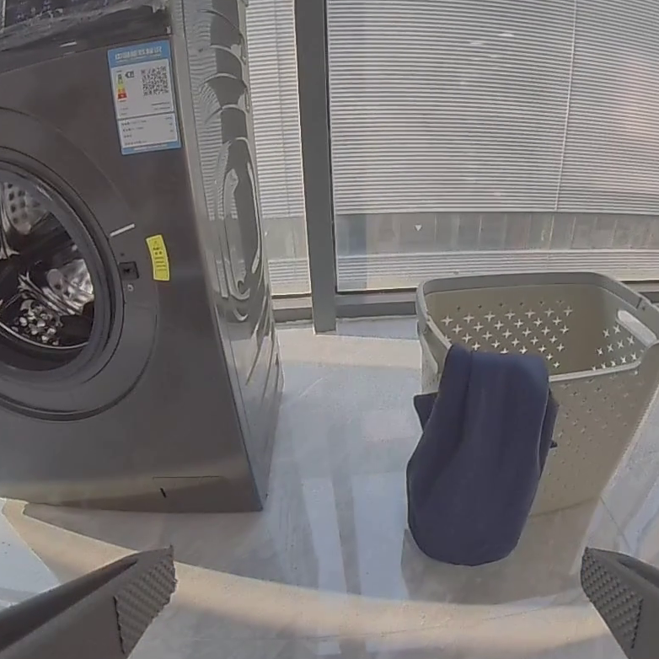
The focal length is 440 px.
Q1. Planning a pinch grasp on the garment: how wide is it (millimeters)? Tell me briefly.
A1. Something like 173 millimetres.

Q2. What's the depth of the garment in this frame (millimeters)? Tell me briefly.
A2. It's about 538 millimetres away.

Q3. Camera distance of the basket (millimeters)? Tell me briefly.
A3. The basket sits about 757 millimetres away.

